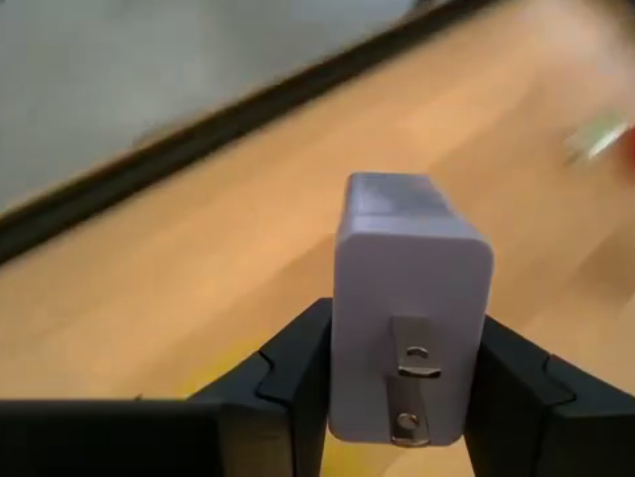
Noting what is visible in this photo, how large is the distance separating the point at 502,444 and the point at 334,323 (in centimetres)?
3.5

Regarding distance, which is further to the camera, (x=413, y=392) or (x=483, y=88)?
(x=483, y=88)

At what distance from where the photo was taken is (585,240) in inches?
13.55

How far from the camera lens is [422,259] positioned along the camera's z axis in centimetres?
7.4

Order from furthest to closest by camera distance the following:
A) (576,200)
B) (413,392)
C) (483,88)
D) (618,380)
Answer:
(483,88) > (576,200) > (618,380) > (413,392)

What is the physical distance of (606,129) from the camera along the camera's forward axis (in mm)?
392

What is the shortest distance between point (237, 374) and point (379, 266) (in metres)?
0.03

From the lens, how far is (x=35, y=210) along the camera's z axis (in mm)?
269

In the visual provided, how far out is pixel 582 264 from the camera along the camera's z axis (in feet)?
1.10

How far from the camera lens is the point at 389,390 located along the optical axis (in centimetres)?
7.8

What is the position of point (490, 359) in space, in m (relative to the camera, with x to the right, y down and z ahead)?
(0.031, 0.022, 0.074)

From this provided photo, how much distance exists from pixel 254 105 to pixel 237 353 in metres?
0.18

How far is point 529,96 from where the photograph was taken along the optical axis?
0.39 metres

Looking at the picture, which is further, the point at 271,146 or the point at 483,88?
the point at 483,88

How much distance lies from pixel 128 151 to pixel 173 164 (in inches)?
1.14

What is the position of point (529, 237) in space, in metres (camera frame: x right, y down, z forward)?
(0.173, -0.001, 0.336)

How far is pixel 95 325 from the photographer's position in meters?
0.27

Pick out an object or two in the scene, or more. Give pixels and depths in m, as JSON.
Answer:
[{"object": "small lavender block", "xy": [409, 286], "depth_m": 0.075}]
